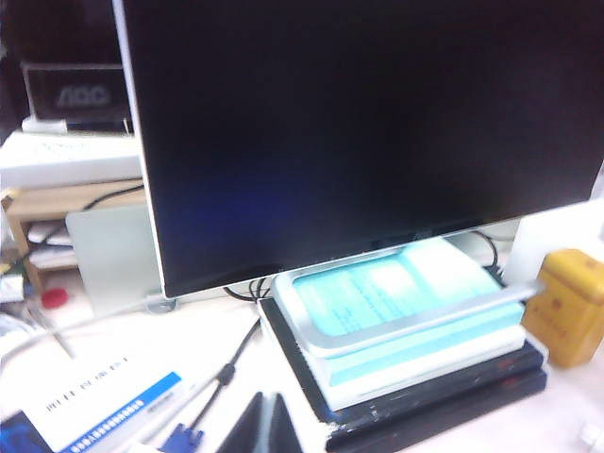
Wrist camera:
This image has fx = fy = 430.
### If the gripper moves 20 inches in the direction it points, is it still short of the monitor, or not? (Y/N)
N

